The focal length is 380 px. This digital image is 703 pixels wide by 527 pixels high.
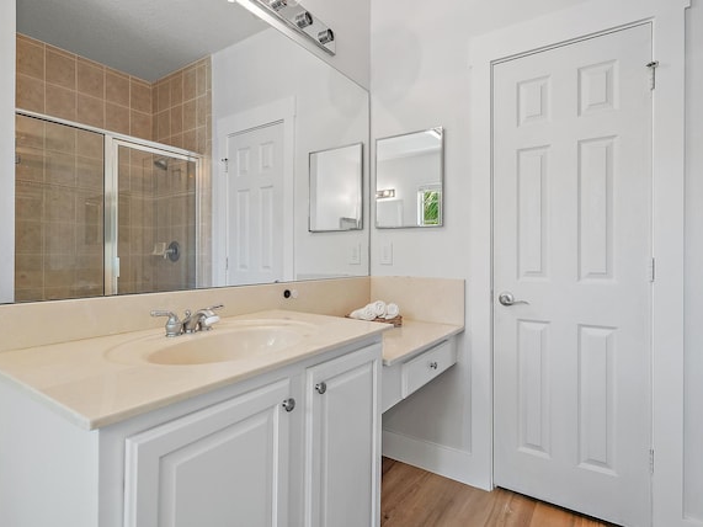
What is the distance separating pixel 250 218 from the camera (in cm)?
155

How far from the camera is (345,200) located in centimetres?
206

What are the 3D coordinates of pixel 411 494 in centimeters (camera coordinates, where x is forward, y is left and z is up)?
(176, -29, -109)

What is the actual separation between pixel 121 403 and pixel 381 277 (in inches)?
63.3

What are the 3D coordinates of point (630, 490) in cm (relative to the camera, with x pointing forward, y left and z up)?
(146, -112, -91)

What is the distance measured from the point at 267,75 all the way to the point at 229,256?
31.4 inches

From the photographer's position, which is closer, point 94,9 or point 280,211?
point 94,9

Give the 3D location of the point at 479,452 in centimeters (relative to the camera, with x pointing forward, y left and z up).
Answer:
(179, -62, -91)

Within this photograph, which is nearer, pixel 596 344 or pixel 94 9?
pixel 94 9

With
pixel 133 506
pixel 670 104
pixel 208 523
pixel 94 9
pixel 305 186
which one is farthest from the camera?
pixel 305 186

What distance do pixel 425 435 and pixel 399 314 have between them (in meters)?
0.66

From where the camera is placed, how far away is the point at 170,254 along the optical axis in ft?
4.17

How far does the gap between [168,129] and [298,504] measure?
1.19 metres

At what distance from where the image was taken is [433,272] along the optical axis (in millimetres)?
1924

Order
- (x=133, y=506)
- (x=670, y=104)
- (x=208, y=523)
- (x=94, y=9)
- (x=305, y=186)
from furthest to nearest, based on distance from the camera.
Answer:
(x=305, y=186) → (x=670, y=104) → (x=94, y=9) → (x=208, y=523) → (x=133, y=506)

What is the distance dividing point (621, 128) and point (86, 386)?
1.89 metres

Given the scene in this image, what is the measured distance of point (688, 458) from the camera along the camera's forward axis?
1356 mm

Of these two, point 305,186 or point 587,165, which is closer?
point 587,165

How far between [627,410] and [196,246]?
1.78 meters

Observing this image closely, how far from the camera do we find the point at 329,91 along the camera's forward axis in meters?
1.93

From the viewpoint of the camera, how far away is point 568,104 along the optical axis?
5.14 feet

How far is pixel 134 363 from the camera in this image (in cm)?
84

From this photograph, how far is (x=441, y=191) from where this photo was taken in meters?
1.88
